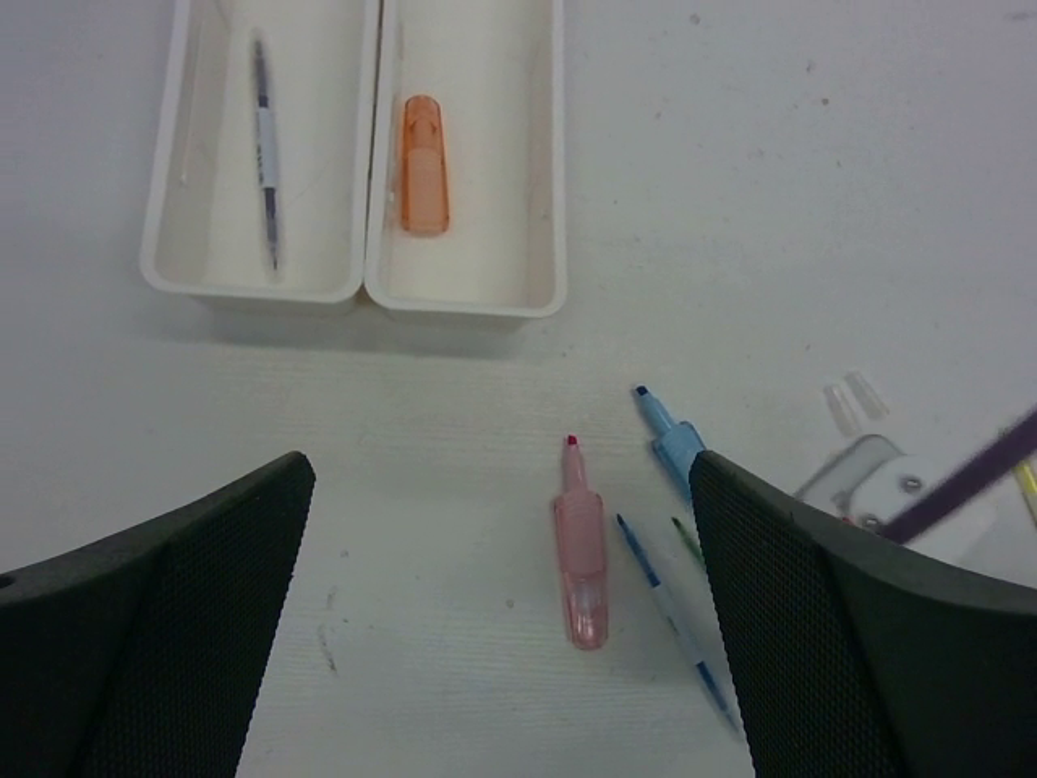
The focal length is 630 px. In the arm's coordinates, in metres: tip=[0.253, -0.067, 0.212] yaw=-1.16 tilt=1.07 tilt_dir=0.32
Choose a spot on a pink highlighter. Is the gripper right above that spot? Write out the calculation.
Pink highlighter: at (577, 506)
Where the gripper would land: (445, 520)
Offset right in the picture ≈ 0.071 m
Offset up in the picture ≈ 0.008 m
Picture right, in the arm's axes = (cos(yaw), sin(yaw)) = (cos(-1.16), sin(-1.16)) = (0.399, -0.917)
Picture up, in the arm's axes = (-sin(yaw), cos(yaw)) = (0.917, 0.399)
Move = offset right × picture right + offset up × picture up = 0.071 × (0.399, -0.917) + 0.008 × (0.917, 0.399) = (0.036, -0.062) m
Target = tip + move = (0.253, -0.067) + (0.036, -0.062) = (0.289, -0.129) m
Length of the move = √(0.036² + (-0.062)²) = 0.072 m
Lined up (within 0.02 m)? 0.072 ≥ 0.02, so no
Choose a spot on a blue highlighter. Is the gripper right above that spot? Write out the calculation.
Blue highlighter: at (678, 444)
Where the gripper would land: (445, 520)
Offset right in the picture ≈ 0.131 m
Offset up in the picture ≈ 0.043 m
Picture right, in the arm's axes = (cos(yaw), sin(yaw)) = (cos(-1.16), sin(-1.16)) = (0.399, -0.917)
Picture up, in the arm's axes = (-sin(yaw), cos(yaw)) = (0.917, 0.399)
Move = offset right × picture right + offset up × picture up = 0.131 × (0.399, -0.917) + 0.043 × (0.917, 0.399) = (0.092, -0.103) m
Target = tip + move = (0.253, -0.067) + (0.092, -0.103) = (0.345, -0.170) m
Length of the move = √(0.092² + (-0.103)²) = 0.138 m
Lined up (within 0.02 m)? 0.138 ≥ 0.02, so no
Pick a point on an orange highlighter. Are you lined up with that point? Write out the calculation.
Orange highlighter: at (423, 182)
Where the gripper would land: (445, 520)
Offset right in the picture ≈ -0.020 m
Offset up in the picture ≈ 0.187 m
Picture right, in the arm's axes = (cos(yaw), sin(yaw)) = (cos(-1.16), sin(-1.16)) = (0.399, -0.917)
Picture up, in the arm's axes = (-sin(yaw), cos(yaw)) = (0.917, 0.399)
Move = offset right × picture right + offset up × picture up = -0.020 × (0.399, -0.917) + 0.187 × (0.917, 0.399) = (0.163, 0.093) m
Target = tip + move = (0.253, -0.067) + (0.163, 0.093) = (0.416, 0.026) m
Length of the move = √(0.163² + 0.093²) = 0.188 m
Lined up (within 0.02 m)? 0.188 ≥ 0.02, so no
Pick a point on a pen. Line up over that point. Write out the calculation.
Pen: at (660, 592)
Where the gripper would land: (445, 520)
Offset right in the picture ≈ 0.121 m
Offset up in the picture ≈ -0.040 m
Picture right, in the arm's axes = (cos(yaw), sin(yaw)) = (cos(-1.16), sin(-1.16)) = (0.399, -0.917)
Picture up, in the arm's axes = (-sin(yaw), cos(yaw)) = (0.917, 0.399)
Move = offset right × picture right + offset up × picture up = 0.121 × (0.399, -0.917) + (-0.040) × (0.917, 0.399) = (0.012, -0.127) m
Target = tip + move = (0.253, -0.067) + (0.012, -0.127) = (0.265, -0.194) m
Length of the move = √(0.012² + (-0.127)²) = 0.128 m
Lined up already (within 0.02 m)? 0.128 ≥ 0.02, so no
